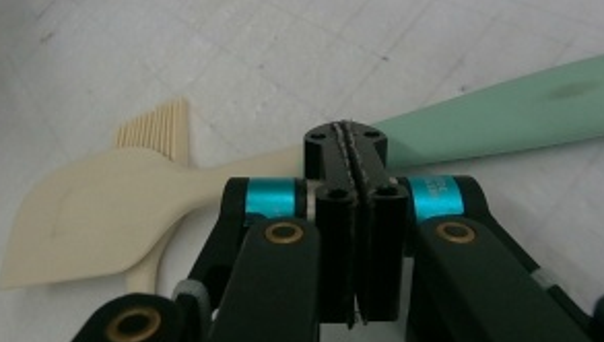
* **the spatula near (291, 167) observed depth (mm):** 107
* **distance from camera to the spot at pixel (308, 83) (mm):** 136
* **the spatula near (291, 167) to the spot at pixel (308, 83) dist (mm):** 39
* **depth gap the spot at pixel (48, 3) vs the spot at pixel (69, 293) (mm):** 101
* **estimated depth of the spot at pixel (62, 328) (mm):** 140
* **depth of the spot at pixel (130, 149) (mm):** 141
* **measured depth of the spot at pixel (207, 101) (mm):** 153
